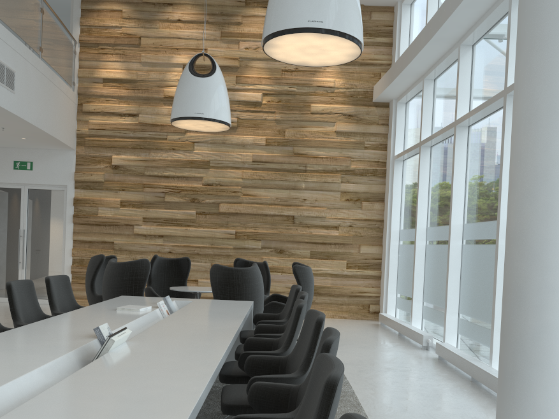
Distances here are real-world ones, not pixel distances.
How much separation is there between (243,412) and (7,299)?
9.72 meters

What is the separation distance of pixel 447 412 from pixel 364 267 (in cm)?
632

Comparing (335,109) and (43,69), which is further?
(335,109)

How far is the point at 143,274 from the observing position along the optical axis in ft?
22.8

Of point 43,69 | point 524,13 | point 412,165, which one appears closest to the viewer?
point 524,13

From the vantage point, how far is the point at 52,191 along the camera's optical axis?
1156cm

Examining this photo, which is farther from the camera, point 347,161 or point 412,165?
point 347,161

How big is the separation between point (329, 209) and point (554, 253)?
7571 millimetres

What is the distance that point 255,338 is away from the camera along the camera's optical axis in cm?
457

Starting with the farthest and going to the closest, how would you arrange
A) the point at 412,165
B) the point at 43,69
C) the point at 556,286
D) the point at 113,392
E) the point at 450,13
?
the point at 412,165, the point at 43,69, the point at 450,13, the point at 556,286, the point at 113,392

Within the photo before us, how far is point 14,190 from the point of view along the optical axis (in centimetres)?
1160

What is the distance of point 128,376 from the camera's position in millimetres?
2641

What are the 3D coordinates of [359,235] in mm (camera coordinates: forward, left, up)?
(11089, -1570, -509)

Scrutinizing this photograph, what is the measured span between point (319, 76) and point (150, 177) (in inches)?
152

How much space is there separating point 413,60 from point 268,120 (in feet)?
11.4

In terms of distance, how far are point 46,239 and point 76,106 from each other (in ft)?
8.93

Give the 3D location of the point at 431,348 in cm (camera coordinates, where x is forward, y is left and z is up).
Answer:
(798, -221, -201)

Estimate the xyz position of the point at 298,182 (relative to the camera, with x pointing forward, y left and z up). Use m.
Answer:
(11.19, -0.38, 0.53)

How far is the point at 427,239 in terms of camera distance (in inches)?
360

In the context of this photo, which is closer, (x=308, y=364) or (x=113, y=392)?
(x=113, y=392)

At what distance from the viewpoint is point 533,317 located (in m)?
3.67

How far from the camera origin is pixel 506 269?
395cm

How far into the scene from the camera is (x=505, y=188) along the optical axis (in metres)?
6.07
